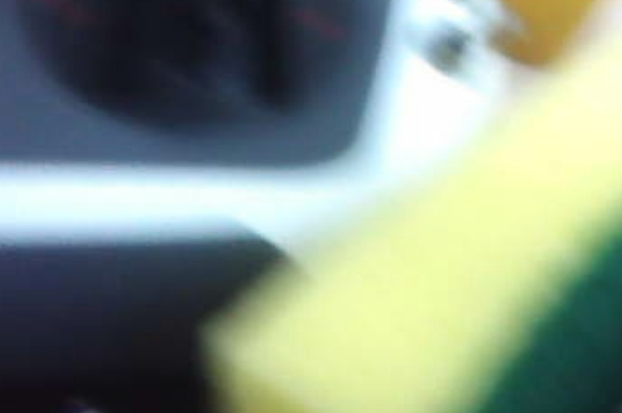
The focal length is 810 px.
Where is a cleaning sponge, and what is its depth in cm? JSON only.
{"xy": [425, 374], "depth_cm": 7.9}
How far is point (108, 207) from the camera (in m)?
0.104
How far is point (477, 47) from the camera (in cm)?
14.0
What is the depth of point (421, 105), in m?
0.126
